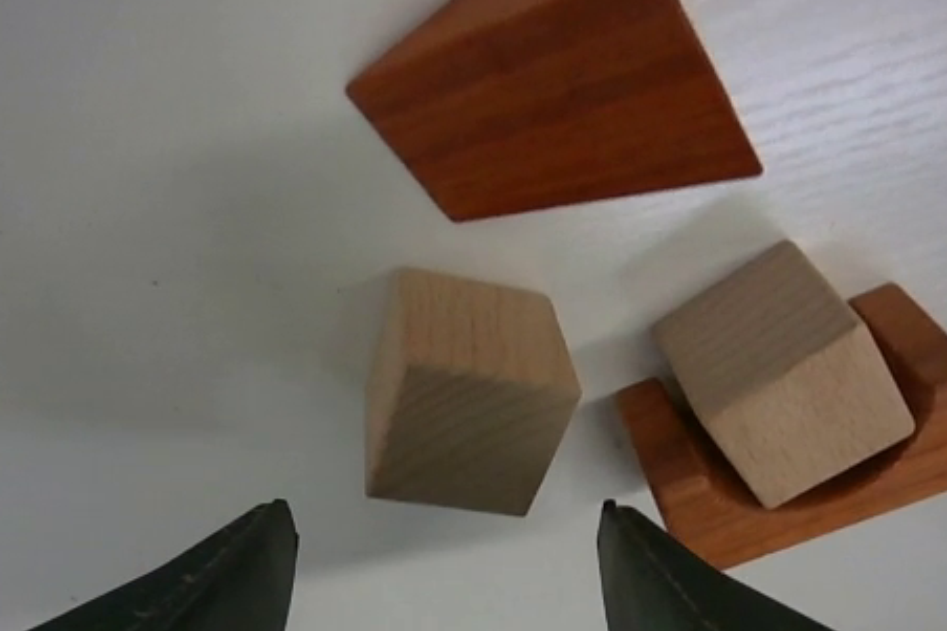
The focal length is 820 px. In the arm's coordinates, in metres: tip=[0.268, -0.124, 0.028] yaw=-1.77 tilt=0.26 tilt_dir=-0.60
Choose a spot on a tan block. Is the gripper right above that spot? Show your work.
Tan block: pixel (786, 378)
Going straight down, the gripper lands at: (432, 431)
Offset right in the image ≈ 0.056 m
Offset up in the image ≈ 0.029 m
Image right, in the arm's axes = (cos(yaw), sin(yaw)) = (cos(-1.77), sin(-1.77)) = (-0.198, -0.980)
Image up, in the arm's axes = (-sin(yaw), cos(yaw)) = (0.980, -0.198)
Move = offset right × image right + offset up × image up = 0.056 × (-0.198, -0.980) + 0.029 × (0.980, -0.198) = (0.017, -0.061) m
Goal = tip + move = (0.268, -0.124) + (0.017, -0.061) = (0.285, -0.185) m
Length of the move = √(0.017² + (-0.061)²) = 0.063 m
Lined up (within 0.02 m)? 0.063 ≥ 0.02, so no
